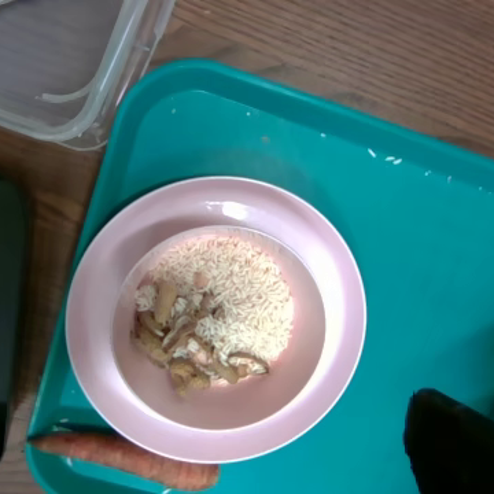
> Robot, how far forward along the gripper's axis is the pale pink plate near x=210, y=201 from your fingertips in m?
Approx. 0.182m
> Which vertical adjustment, up or down in the camera picture, aims the jaws straight at the small pink bowl near x=225, y=406?
Down
> depth of the small pink bowl near x=225, y=406
(Unit: m)
Approx. 0.274m
> For the next grasp on the small pink bowl near x=225, y=406, shift left or shift right?
Right
> My fingers vs the pale pink plate near x=210, y=201: how far apart, left to right in m?
Right: 0.010m
